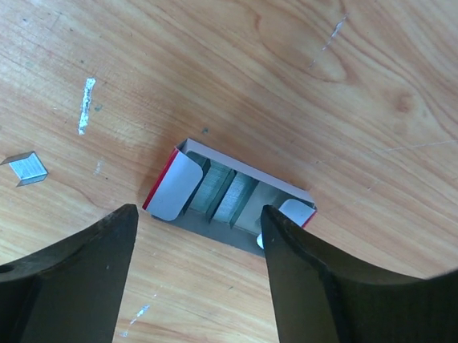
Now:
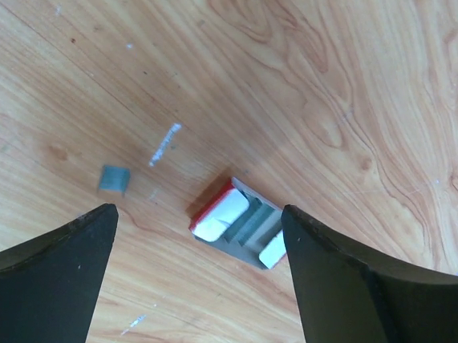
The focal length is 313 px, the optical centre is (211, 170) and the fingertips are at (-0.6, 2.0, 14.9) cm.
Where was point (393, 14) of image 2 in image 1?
out of view
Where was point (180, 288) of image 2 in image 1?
[178, 277]
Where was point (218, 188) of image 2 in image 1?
[168, 156]
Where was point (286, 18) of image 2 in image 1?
out of view
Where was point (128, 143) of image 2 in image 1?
[45, 109]
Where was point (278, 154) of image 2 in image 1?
[243, 101]
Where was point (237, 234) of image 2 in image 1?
[218, 213]
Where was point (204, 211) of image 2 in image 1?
[158, 184]
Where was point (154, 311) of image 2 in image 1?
[157, 301]
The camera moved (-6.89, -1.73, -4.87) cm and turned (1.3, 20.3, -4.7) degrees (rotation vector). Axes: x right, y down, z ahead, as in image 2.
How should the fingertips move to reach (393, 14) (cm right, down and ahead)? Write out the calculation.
In image 1: out of view, so can't triangulate
Depth ≈ 15.1 cm
Right of the camera ≈ 8.9 cm
Down from the camera ≈ -7.7 cm
Offset = (right, down, depth) - fingertips = (8.9, -7.7, 15.1) - (-0.6, 2.0, 14.9) = (9.5, -9.7, 0.2) cm
Between the fingers? no
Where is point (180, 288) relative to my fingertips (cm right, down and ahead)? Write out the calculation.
In image 1: (178, 277)
Lens distortion: small
With the camera's turn undone = (178, 277) rotated by (-1.3, -20.3, 4.7) degrees = (45, 290)
Parallax in x = 45 - 180 = -135 px
Pixels from centre = 45 - 211 = -166 px
Depth = (focal length * move right - pixels from centre * move ahead) / parallax = (313 * (-6.89) - (-166) * (-4.87)) / (-135) = (-2156.57 - 808.42) / (-135) = -2964.99 / (-135) = 22.0 cm
Right of the camera = (x - centre x) * depth / focal length = (180 - 211) * 22.0 / 313 = -2.2 cm
Down from the camera = (y - centre y) * depth / focal length = (288 - 170) * 22.0 / 313 = 8.3 cm
Offset = (right, down, depth) - fingertips = (-2.2, 8.3, 22.0) - (-0.6, 2.0, 14.9) = (-1.6, 6.3, 7.1) cm
Between the fingers? no
